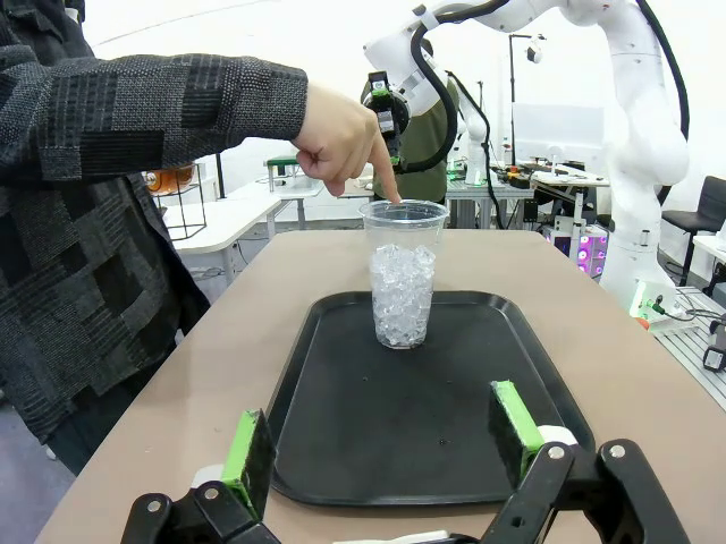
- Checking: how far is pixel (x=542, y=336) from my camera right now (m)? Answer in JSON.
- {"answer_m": 0.455}
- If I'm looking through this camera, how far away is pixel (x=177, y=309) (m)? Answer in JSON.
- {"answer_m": 0.553}
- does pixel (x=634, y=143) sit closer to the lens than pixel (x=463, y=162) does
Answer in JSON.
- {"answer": true}
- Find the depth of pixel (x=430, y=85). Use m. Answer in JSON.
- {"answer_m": 0.695}
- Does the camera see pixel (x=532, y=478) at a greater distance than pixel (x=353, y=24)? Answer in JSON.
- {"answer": false}
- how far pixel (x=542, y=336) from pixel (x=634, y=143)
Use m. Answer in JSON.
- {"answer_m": 0.437}
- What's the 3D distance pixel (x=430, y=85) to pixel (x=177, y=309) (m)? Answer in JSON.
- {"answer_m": 0.579}
